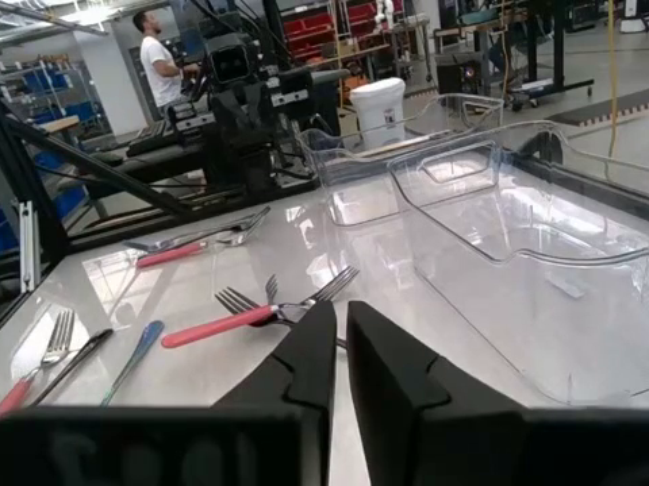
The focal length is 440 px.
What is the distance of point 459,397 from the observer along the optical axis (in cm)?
6.2

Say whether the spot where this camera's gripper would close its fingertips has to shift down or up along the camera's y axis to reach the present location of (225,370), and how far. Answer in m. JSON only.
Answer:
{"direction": "down", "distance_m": 0.087}

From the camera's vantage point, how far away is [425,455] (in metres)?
0.06

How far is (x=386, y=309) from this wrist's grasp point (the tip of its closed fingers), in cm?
29.0

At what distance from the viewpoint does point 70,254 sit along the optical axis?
0.72 metres

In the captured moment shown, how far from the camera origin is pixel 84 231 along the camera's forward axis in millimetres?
754

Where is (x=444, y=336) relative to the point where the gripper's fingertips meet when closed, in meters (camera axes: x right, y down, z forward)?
(0.089, 0.054, 0.238)

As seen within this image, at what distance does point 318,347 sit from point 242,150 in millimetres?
678

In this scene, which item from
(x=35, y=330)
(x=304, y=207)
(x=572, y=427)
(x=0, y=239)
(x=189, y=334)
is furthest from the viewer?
(x=0, y=239)

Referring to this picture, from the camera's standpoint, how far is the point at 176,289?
50.5 cm

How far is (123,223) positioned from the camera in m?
0.75

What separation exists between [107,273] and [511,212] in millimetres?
529

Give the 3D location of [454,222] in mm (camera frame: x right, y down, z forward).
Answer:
(152, -25, 522)

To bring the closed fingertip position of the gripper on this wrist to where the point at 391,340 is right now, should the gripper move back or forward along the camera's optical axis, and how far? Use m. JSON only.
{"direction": "back", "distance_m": 0.028}

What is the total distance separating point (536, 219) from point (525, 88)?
161.80 inches

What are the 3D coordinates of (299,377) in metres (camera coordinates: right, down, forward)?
(-0.004, 0.021, 0.067)

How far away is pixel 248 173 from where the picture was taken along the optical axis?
0.73m

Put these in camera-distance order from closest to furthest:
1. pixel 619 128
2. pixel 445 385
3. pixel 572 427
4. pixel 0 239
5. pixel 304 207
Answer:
pixel 572 427 < pixel 445 385 < pixel 304 207 < pixel 0 239 < pixel 619 128

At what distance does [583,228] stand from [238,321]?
0.35 meters

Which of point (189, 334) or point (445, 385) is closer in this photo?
point (445, 385)

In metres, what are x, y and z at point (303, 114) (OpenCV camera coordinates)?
(-0.029, -0.176, 0.596)

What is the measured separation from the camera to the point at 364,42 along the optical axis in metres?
4.62

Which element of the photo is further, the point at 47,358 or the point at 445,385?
the point at 47,358

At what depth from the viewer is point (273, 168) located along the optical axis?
75.4cm

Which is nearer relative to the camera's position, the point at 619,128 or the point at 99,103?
the point at 619,128

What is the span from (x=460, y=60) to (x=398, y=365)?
491.8cm

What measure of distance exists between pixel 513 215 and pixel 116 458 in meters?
0.53
